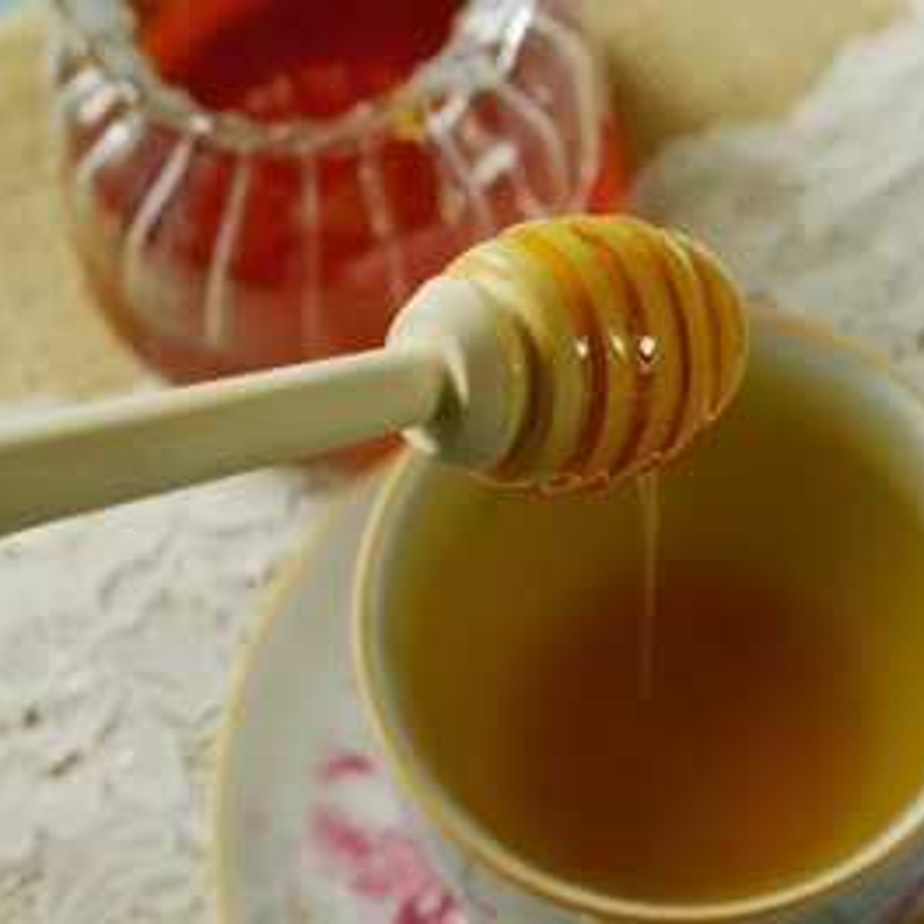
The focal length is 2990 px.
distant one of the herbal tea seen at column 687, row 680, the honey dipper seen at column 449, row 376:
The herbal tea
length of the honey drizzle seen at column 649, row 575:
3.0 centimeters
